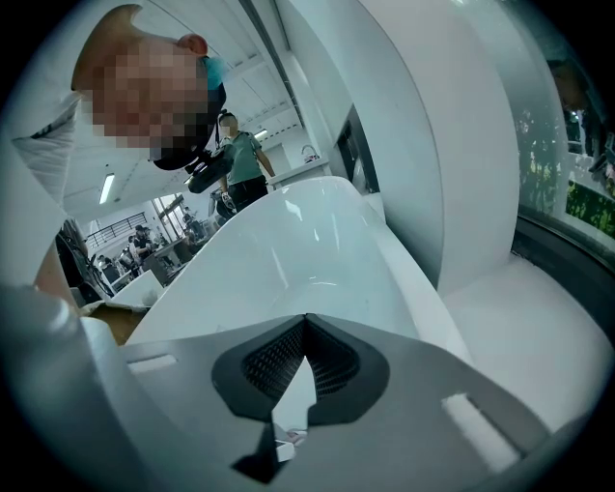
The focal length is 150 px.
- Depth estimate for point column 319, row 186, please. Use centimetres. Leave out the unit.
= 72.9
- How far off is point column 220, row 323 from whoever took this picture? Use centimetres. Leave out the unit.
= 47.3
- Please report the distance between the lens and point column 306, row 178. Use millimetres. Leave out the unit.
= 1077
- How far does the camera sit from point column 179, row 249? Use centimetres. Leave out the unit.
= 244.7
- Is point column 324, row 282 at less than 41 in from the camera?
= yes
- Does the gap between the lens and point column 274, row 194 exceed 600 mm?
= yes
